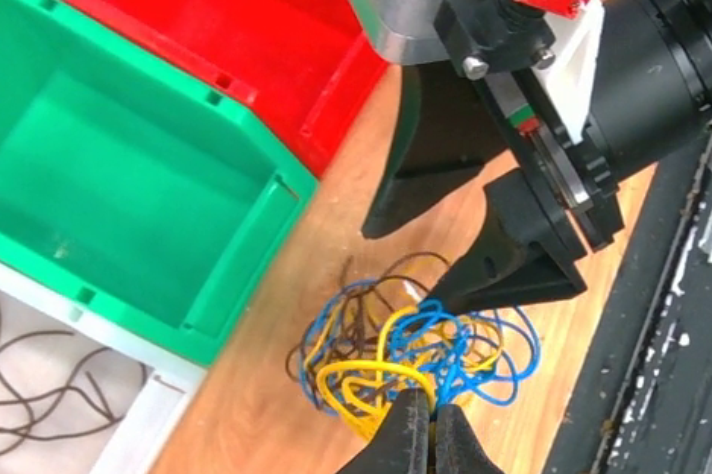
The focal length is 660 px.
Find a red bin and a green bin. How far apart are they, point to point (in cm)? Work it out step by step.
Red bin: pixel (246, 18), depth ≈ 40.2 cm
Green bin: pixel (72, 155), depth ≈ 37.7 cm
Difference across the image ≈ 13.1 cm
Depth difference = 40.2 − 37.7 = 2.5 cm
Distance = √(difference across the image² + depth difference²) = √(13.1² + 2.5²) = 13.3 cm
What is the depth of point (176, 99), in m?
0.327
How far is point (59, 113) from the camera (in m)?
0.378
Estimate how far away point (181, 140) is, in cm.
38.7
